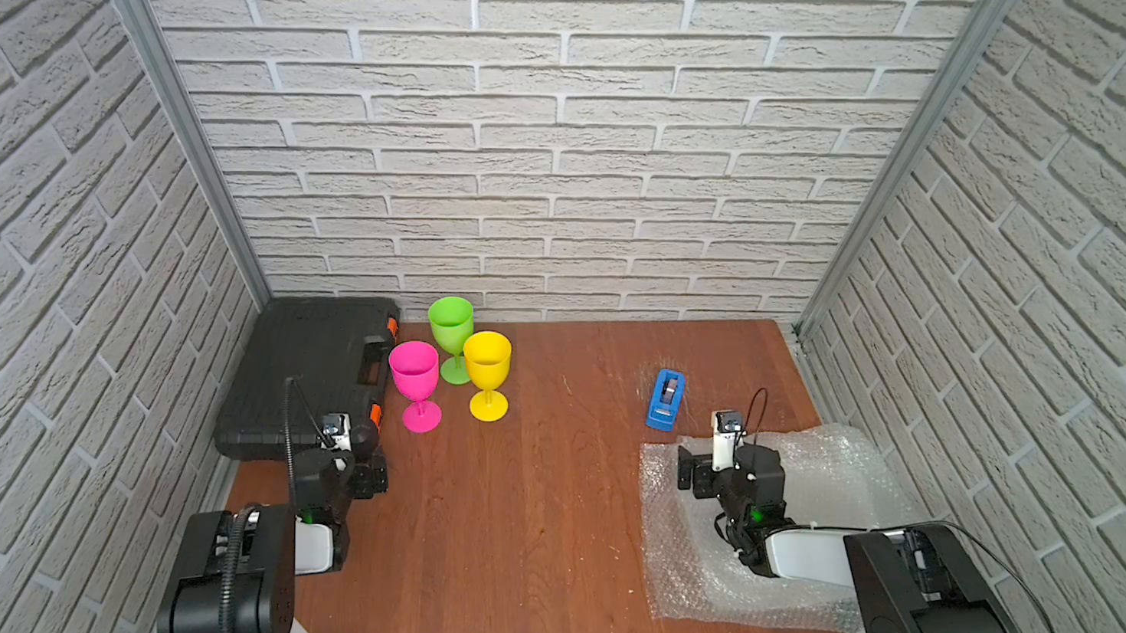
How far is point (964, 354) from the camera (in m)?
0.825
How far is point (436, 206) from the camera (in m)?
1.046
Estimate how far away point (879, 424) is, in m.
1.017
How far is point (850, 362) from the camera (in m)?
1.107
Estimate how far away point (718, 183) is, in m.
1.012
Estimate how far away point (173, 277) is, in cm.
89.1
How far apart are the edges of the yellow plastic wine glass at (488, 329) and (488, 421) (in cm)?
19.3
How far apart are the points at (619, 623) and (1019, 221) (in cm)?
78.0
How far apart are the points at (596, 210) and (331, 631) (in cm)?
84.9
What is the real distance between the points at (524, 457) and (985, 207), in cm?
79.5
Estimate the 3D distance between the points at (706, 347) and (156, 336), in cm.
103.1
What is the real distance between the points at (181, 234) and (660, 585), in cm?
96.1
